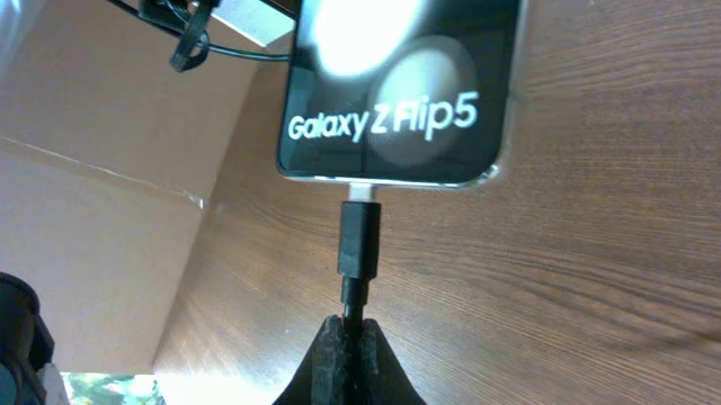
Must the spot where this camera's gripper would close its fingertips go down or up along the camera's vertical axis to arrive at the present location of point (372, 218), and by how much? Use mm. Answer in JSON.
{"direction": "up", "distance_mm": 31}

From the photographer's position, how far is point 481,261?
30.1 centimetres

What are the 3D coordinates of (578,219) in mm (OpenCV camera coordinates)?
(156, 13, 257)

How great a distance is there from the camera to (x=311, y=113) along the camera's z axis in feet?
0.319

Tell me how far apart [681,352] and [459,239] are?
16.2cm

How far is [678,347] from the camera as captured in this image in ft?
0.653

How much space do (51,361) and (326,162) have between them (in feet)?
0.917

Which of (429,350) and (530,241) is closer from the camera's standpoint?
(530,241)

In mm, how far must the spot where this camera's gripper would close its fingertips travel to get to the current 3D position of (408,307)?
259

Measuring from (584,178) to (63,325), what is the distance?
0.920 m

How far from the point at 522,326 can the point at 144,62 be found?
34.10 inches

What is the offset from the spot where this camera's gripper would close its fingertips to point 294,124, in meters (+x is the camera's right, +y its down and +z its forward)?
(-0.017, -0.056, 0.007)

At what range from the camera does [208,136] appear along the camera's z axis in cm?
86.0

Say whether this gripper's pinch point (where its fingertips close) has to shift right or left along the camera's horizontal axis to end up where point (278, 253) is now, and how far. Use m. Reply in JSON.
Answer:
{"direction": "left", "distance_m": 0.117}

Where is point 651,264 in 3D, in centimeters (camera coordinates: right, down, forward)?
(17.8, 3.8, 21.8)

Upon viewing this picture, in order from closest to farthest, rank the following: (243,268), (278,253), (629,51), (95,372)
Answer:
(629,51) → (278,253) → (243,268) → (95,372)

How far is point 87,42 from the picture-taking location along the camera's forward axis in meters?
0.721

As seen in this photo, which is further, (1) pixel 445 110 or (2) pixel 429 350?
(2) pixel 429 350

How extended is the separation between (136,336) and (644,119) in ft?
3.096

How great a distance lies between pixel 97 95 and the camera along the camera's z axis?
735mm

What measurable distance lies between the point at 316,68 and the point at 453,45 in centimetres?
3.9

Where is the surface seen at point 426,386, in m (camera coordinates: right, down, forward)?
(0.057, 0.154, 0.302)

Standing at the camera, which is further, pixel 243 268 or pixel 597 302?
pixel 243 268

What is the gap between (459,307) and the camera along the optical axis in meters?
0.304

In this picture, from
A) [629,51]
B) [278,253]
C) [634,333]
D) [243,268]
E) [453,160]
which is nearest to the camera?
[453,160]

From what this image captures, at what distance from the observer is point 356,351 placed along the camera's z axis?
0.076 metres

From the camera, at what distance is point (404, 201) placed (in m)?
0.389
